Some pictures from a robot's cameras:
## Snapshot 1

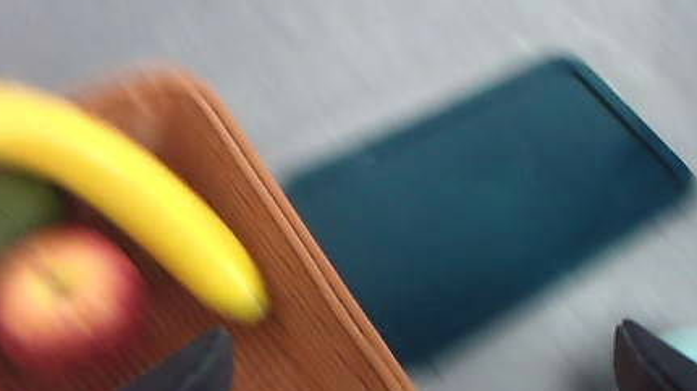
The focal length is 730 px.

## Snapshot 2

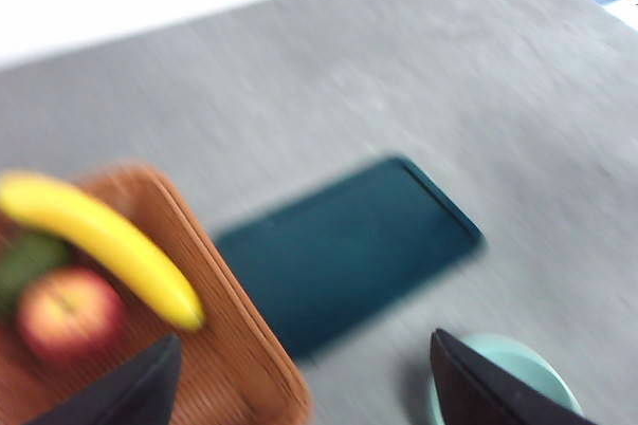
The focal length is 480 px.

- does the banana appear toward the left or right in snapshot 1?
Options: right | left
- left
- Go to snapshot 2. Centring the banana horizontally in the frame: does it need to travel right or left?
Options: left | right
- right
